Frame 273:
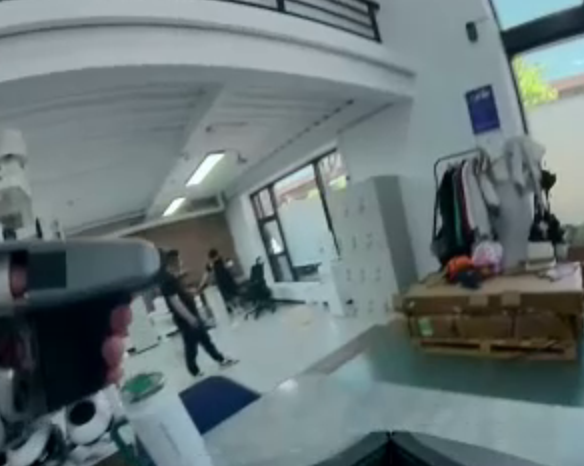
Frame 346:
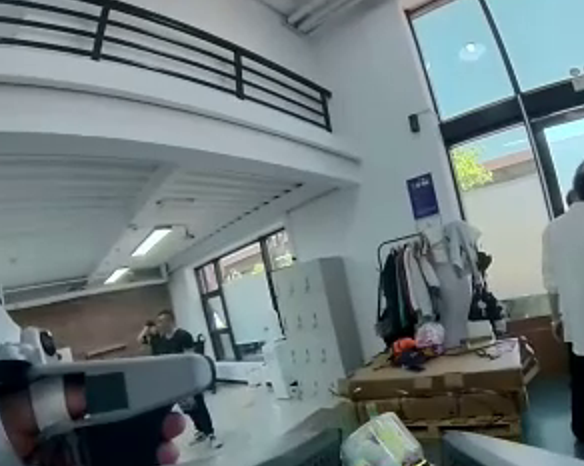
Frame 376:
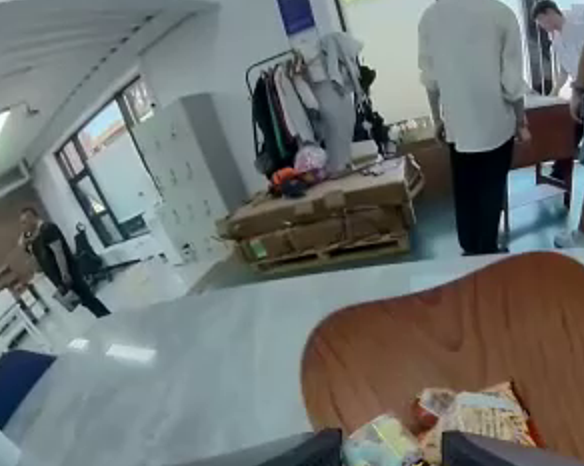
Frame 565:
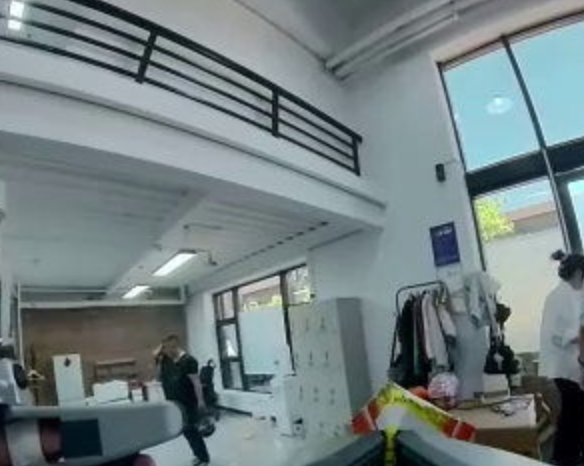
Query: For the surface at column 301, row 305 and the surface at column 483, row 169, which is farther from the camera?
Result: The surface at column 301, row 305.
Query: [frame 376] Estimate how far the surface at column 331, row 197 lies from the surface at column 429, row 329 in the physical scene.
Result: 1.60 meters.
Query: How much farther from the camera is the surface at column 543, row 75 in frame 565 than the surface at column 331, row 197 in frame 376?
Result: 0.62 meters.
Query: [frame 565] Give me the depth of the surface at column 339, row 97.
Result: 4.05 meters.
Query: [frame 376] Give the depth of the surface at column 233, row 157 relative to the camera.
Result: 3.51 meters.
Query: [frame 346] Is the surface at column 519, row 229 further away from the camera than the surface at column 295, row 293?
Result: No.
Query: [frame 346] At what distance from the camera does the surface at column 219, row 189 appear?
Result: 3.68 meters.
